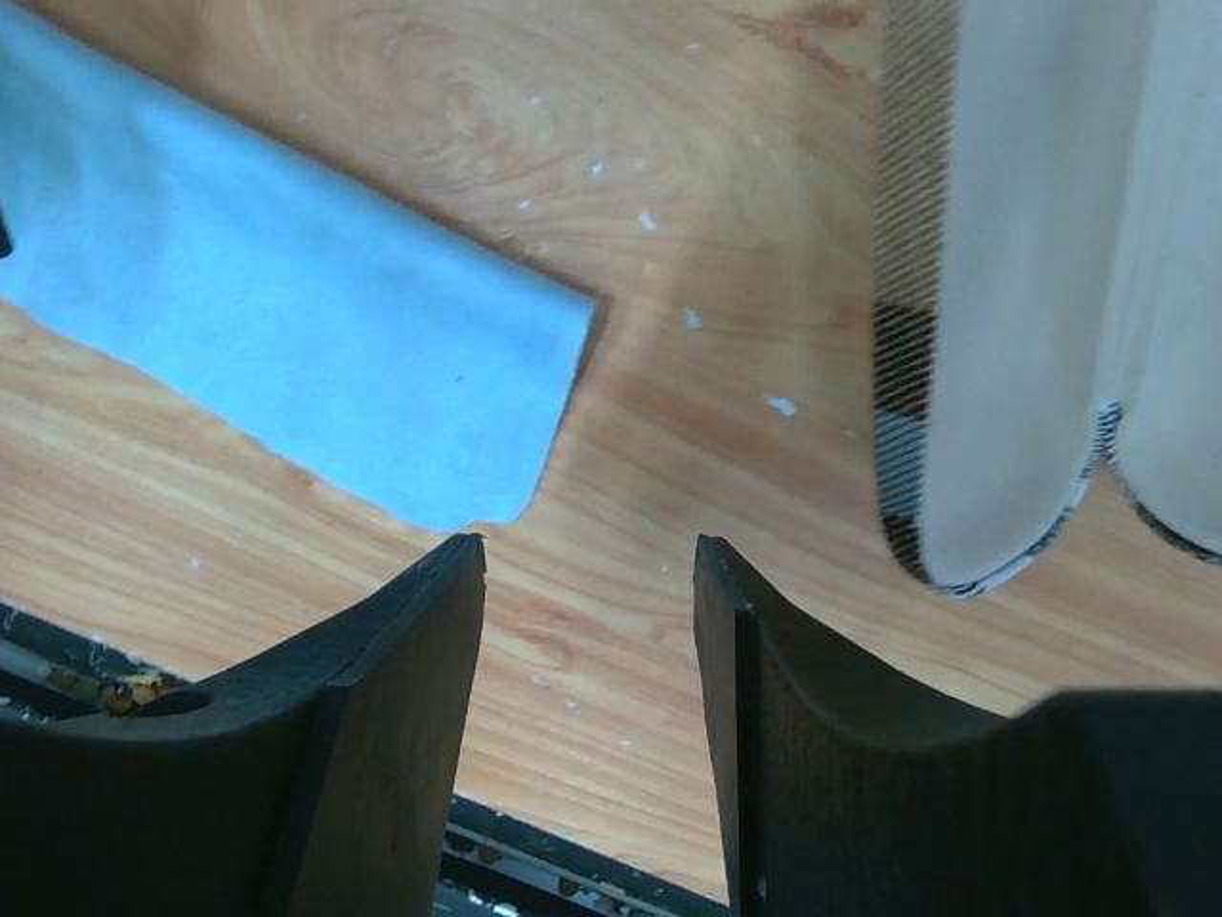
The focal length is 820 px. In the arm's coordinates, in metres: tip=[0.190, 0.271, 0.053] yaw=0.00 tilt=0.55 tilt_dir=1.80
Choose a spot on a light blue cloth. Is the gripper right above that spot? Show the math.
Light blue cloth: at (371, 342)
Spot straight below the gripper: (615, 487)
Gap right in the image ≈ -0.053 m
Gap up in the image ≈ 0.032 m
Image right, in the arm's axes = (cos(yaw), sin(yaw)) = (cos(0.00), sin(0.00)) = (1.000, 0.000)
Image up, in the arm's axes = (-sin(yaw), cos(yaw)) = (0.000, 1.000)
Move = gap right * image right + gap up * image up = -0.053 * (1.000, 0.000) + 0.032 * (0.000, 1.000) = (-0.053, 0.032) m
New position = tip + move = (0.190, 0.271) + (-0.053, 0.032) = (0.137, 0.303) m
Distance to move = sqrt((-0.053)^2 + 0.032^2) = 0.062 m
Lined up (within 0.02 m)? 0.062 >= 0.02, so no
